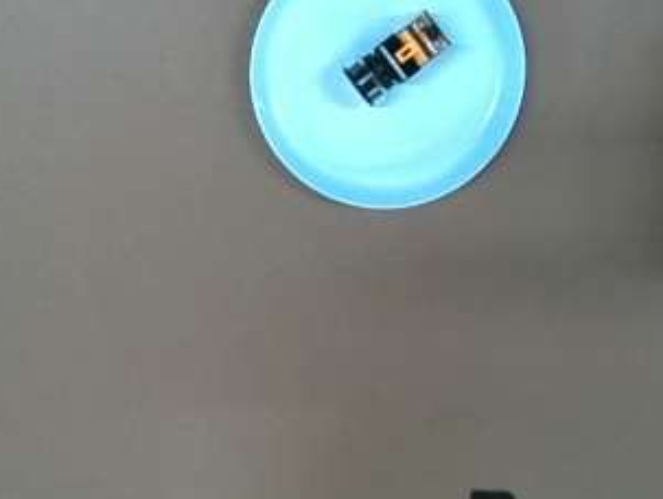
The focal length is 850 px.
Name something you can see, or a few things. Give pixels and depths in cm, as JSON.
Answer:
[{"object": "blue plate", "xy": [320, 143], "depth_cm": 59.8}, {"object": "switch", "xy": [394, 62], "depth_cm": 55.3}]

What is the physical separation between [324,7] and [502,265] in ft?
0.74

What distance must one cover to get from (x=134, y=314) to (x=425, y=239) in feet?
0.73

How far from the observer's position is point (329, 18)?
1.887ft

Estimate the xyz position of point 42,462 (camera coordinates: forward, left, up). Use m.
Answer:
(0.662, 0.229, -0.169)

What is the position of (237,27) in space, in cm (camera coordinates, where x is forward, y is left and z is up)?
(58.3, 6.6, 15.5)

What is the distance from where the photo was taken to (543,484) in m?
0.68

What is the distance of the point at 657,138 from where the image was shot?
61.0cm

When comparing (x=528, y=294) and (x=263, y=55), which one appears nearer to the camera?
(x=263, y=55)

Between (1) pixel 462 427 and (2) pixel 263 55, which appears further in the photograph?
(1) pixel 462 427

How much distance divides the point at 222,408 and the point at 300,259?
0.437ft

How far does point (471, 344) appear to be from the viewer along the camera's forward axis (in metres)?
0.65

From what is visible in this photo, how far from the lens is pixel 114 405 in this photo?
2.138 ft

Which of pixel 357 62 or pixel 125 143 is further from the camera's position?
pixel 125 143

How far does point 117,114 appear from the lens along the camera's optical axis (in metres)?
0.60

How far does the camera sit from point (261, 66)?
578 millimetres

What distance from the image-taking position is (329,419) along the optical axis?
0.66 meters
